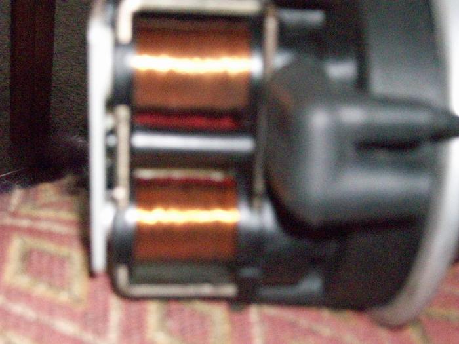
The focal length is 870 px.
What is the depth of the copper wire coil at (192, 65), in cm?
21.3
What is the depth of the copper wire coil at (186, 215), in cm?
23.6
